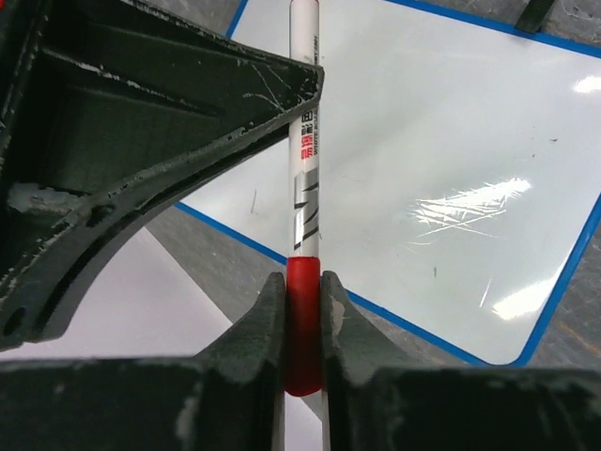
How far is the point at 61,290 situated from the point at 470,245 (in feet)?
0.74

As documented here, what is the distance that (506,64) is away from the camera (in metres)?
0.26

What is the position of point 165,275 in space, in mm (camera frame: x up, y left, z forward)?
(-94, 253, 769)

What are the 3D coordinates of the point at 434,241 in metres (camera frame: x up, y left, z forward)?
(-0.010, -0.088, 0.265)

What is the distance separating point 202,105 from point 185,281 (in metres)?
0.70

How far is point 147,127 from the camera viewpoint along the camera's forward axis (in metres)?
0.12

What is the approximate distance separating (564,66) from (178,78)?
9.73 inches

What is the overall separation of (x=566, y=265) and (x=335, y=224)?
145mm

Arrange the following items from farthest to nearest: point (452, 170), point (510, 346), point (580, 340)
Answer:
point (580, 340) → point (452, 170) → point (510, 346)

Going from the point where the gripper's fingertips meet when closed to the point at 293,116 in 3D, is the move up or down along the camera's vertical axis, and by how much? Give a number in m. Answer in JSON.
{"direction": "up", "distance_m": 0.054}

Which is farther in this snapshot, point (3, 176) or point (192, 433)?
point (3, 176)

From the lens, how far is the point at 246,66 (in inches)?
5.11

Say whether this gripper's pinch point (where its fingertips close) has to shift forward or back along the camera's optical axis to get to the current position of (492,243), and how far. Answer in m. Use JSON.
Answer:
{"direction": "forward", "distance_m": 0.103}

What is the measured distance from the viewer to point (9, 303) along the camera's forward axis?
9.7 cm

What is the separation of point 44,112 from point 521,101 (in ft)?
0.86

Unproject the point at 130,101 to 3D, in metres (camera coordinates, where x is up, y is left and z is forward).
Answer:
(0.037, 0.050, 0.121)

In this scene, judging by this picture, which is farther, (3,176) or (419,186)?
(419,186)

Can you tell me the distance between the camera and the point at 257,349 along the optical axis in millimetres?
78

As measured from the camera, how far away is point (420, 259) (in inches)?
10.48

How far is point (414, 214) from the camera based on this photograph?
0.27 metres

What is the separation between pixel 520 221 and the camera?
0.816ft

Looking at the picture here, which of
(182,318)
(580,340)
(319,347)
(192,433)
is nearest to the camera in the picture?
(192,433)

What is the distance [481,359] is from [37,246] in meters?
0.24

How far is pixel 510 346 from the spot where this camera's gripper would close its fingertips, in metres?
0.17

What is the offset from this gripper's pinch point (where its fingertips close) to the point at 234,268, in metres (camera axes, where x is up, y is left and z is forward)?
(-0.050, 0.109, 0.515)

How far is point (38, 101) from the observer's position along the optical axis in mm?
107
